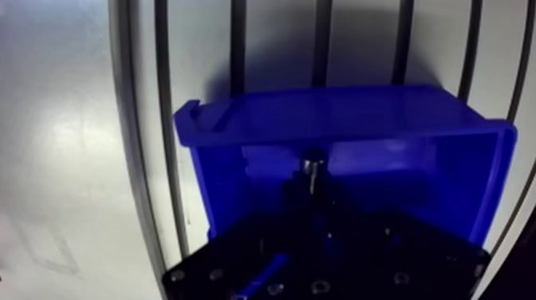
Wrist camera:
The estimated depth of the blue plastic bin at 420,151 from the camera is 187 mm.
